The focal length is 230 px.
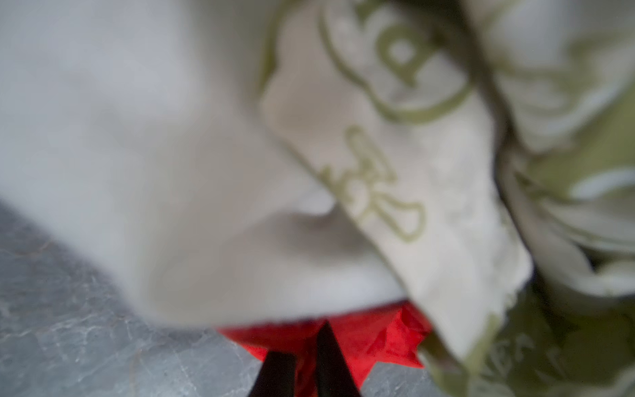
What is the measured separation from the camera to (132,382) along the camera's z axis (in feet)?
0.310

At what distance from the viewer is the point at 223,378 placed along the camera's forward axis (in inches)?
4.33

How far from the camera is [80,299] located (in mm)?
88

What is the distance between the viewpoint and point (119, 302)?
3.70 inches

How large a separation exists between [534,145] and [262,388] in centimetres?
8.3

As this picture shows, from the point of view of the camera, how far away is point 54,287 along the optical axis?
3.36 inches

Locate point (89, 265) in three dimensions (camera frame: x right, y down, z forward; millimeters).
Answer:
(-94, 26, 90)

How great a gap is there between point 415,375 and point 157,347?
16.3cm

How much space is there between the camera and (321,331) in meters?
0.083

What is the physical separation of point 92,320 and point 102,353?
0.014 meters

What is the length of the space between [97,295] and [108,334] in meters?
0.016

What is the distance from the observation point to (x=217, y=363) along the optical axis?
0.109 m

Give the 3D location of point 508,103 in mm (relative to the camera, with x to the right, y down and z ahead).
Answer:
(39, -18, 49)

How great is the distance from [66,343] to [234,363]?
68mm

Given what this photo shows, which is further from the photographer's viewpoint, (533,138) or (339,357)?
(339,357)

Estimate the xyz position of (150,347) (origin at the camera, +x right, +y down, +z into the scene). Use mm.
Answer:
(-74, 62, 98)

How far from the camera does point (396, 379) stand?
15.6cm

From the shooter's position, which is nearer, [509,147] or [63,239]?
[509,147]

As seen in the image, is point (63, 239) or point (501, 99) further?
point (63, 239)

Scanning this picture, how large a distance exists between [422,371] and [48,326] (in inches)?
8.26

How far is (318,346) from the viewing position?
0.078 meters
